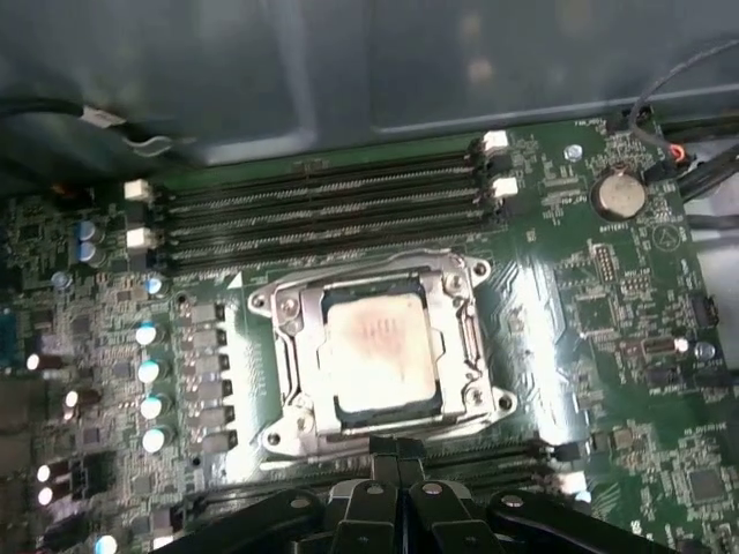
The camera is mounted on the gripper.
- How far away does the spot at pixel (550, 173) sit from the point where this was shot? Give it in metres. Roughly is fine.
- 0.21 metres
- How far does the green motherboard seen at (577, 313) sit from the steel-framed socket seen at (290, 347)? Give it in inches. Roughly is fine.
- 5 inches
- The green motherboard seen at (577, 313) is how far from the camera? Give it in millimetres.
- 196 millimetres
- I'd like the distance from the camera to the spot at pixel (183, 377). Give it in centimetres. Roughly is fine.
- 19 centimetres
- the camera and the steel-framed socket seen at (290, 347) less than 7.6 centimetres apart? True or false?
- false
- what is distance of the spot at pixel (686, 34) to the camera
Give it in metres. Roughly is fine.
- 0.16 metres
